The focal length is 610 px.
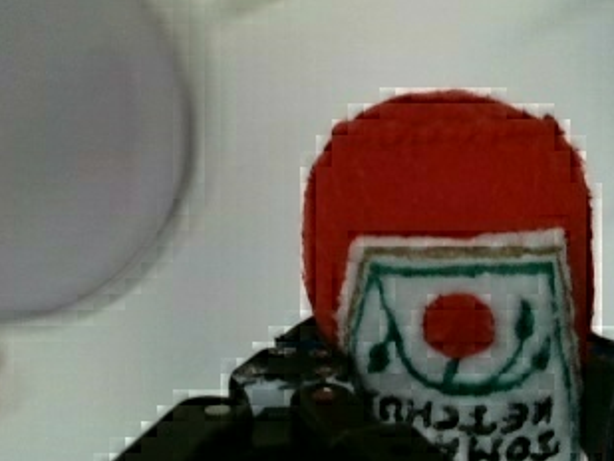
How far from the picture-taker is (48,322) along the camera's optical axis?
0.36m

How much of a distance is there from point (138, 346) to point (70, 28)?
0.648 feet

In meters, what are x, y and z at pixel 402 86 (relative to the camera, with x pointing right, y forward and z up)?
(0.061, 0.387, 0.091)

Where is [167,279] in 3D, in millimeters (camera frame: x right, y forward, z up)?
(-81, 359, -28)

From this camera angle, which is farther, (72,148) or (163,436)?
(72,148)

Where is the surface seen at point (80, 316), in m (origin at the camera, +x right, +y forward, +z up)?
(-0.130, 0.356, -0.050)

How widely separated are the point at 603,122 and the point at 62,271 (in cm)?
34.1

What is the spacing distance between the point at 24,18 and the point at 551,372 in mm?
371

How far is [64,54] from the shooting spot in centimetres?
37.7

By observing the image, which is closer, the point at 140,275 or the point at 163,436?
the point at 163,436

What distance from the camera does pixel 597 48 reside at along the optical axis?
0.39 m

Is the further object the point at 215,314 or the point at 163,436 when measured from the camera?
the point at 215,314

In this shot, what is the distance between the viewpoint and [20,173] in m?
0.37

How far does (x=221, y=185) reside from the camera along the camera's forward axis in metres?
0.37

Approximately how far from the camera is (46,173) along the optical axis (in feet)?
1.21

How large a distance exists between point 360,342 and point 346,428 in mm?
49

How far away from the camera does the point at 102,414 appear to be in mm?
349

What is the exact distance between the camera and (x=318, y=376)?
0.397 feet

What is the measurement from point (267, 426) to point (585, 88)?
356mm

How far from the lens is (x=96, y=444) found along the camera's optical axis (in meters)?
0.35

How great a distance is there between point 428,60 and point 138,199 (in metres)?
0.20
